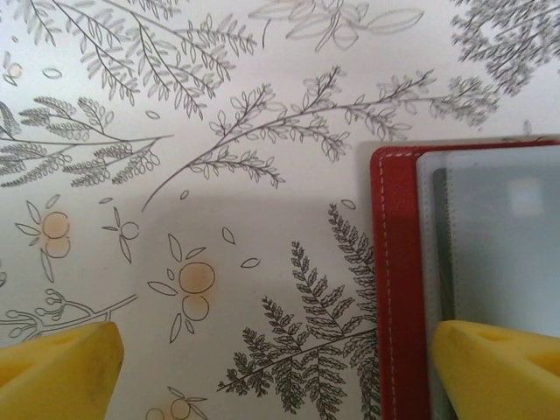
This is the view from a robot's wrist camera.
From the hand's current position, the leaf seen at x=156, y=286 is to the left.
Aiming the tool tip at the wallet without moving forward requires 5.3cm to the right and 2.7cm up.
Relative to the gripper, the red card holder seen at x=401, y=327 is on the right.
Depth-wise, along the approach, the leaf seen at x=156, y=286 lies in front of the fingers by 2.6cm.
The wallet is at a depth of 10.2cm.
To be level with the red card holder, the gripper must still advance 1.0cm.
